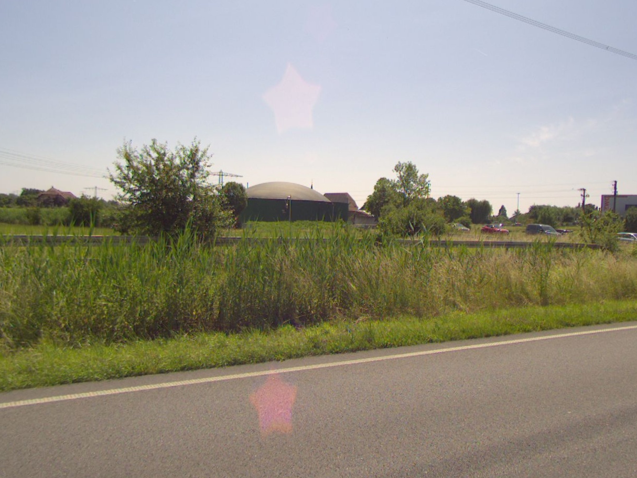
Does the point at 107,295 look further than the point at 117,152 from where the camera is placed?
No

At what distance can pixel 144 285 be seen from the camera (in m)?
7.68

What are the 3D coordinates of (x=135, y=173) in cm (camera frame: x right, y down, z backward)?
(-570, -193, -1584)

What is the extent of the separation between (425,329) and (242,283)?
120 inches

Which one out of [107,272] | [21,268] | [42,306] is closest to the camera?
[42,306]

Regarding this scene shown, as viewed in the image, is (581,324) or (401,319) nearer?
(401,319)

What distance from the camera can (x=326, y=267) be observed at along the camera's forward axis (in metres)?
9.92

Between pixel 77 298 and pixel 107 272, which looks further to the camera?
pixel 107 272

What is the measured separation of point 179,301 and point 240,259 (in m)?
1.31

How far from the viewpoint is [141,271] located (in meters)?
8.01

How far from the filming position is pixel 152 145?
15946 mm

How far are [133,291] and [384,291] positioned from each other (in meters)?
4.60

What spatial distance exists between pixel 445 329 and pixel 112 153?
41.6 feet

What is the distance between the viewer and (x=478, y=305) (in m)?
10.5

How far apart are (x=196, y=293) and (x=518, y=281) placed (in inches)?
301

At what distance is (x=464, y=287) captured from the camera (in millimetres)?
11481

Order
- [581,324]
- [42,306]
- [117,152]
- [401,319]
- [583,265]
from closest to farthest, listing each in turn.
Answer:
[42,306]
[401,319]
[581,324]
[583,265]
[117,152]

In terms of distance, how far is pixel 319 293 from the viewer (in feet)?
30.7

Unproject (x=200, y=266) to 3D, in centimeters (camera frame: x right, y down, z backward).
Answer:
(-195, 44, -839)

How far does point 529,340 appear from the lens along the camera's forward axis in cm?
774

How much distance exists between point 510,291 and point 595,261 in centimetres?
417

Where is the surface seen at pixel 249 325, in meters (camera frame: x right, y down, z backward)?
(-1.07, 1.27, -7.92)

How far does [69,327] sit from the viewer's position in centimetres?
700
